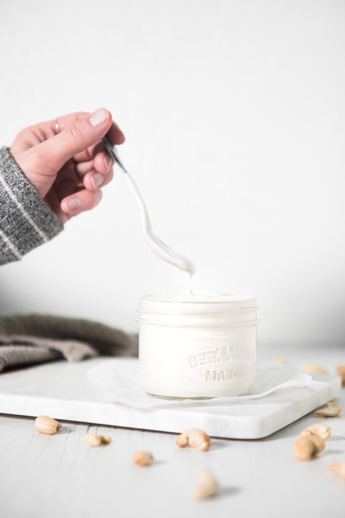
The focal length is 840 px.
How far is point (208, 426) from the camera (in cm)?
57.1
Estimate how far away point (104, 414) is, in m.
0.599
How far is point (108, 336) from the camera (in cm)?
87.8
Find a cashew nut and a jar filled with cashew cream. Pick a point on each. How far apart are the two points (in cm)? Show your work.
Cashew nut: pixel (194, 439), depth ≈ 55.1 cm
Jar filled with cashew cream: pixel (197, 345), depth ≈ 59.6 cm
Difference across the image ≈ 5.8 cm
Depth difference = 59.6 − 55.1 = 4.5 cm
Total distance = √(difference across the image² + depth difference²) = √(5.8² + 4.5²) = 7.3 cm
